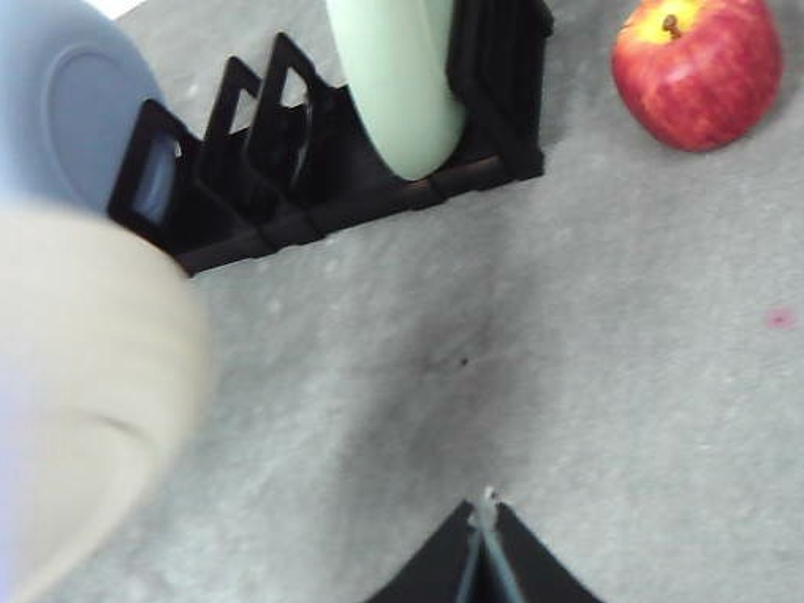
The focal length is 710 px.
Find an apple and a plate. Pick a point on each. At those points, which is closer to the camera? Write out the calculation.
Apple: pixel (698, 67), depth ~ 30.6 cm
Plate: pixel (51, 412), depth ~ 21.5 cm
Depths: 21.5 < 30.6
Answer: plate
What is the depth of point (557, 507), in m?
0.326
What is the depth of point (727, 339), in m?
0.316
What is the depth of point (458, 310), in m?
0.403
